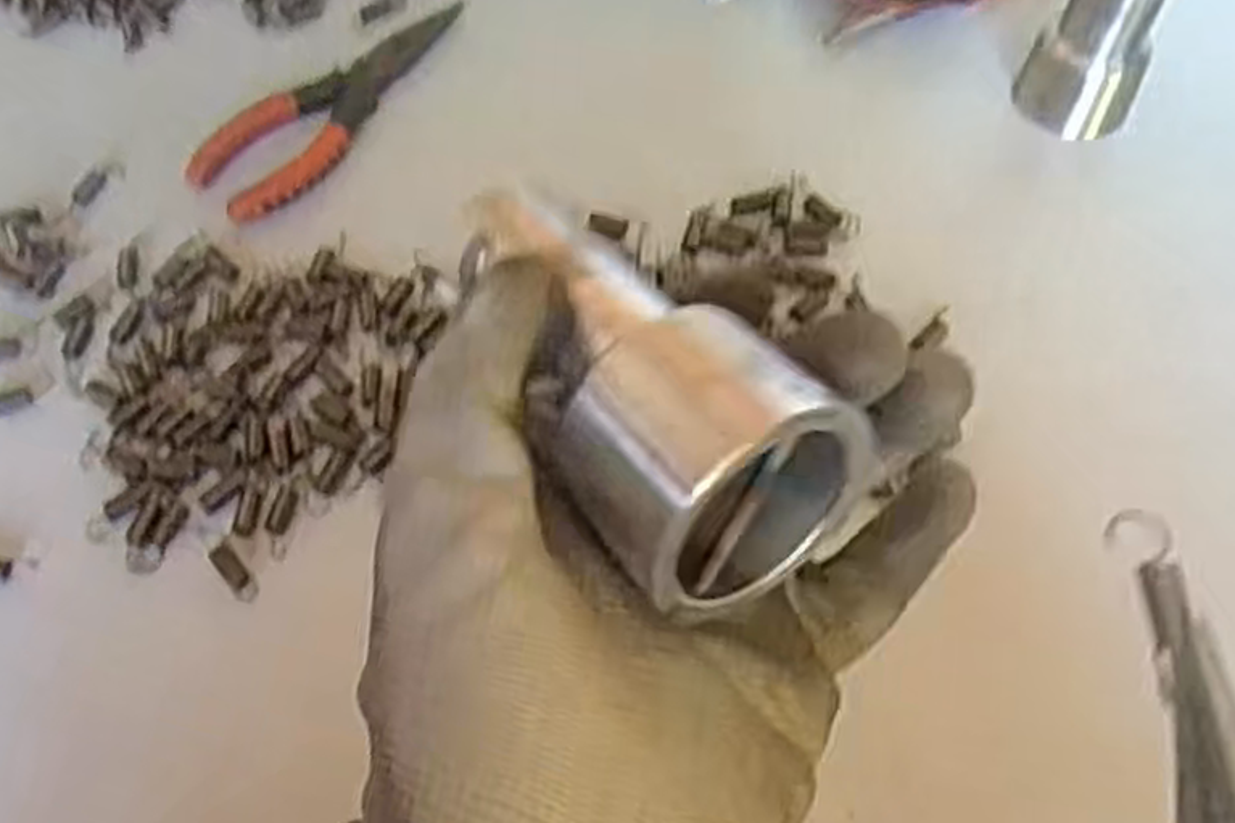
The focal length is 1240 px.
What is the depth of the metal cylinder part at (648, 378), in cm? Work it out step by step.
Endpoints: (473, 206), (861, 498)
Real size ≈ 9.6 cm
Apparent size = √((861 - 473)² + (498 - 206)²) = 486 px
Distance from the camera = focal length × real size / apparent size = 1240 × 9.6 / 486 = 24.5 cm
